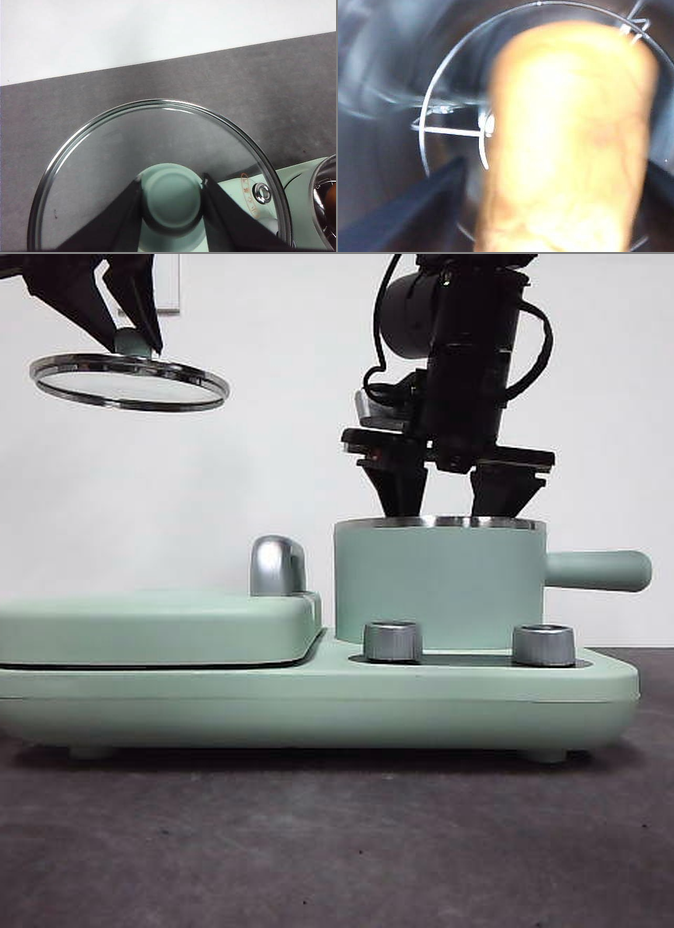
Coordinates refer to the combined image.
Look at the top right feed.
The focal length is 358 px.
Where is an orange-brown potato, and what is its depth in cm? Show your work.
Position in the image: (566, 146)
Opposite edges: (489, 142), (646, 159)
Size in the image = sqrt((646 - 489)**2 + (159 - 142)**2) = 158 px
Real size ~ 4.4 cm
Distance = focal length * real size / size in the image = 358 * 4.4 / 158 = 10.0 cm
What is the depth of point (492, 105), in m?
0.10
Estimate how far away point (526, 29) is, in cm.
14.4
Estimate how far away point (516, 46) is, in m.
0.10
